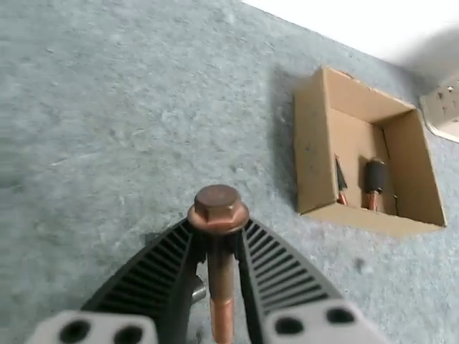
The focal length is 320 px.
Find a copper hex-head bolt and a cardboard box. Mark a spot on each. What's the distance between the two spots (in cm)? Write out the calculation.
Copper hex-head bolt: pixel (219, 213), depth: about 11.1 cm
Cardboard box: pixel (348, 120), depth: about 40.8 cm
Offset in the image plane: about 17.1 cm
Depth offset = 40.8 - 11.1 = 29.7 cm
Straight-line distance = sqrt(offset in the image plane^2 + depth offset^2) = sqrt(17.1^2 + 29.7^2) = 34.3 cm
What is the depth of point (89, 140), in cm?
24.8
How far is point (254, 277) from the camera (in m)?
0.092
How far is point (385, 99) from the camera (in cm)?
38.3
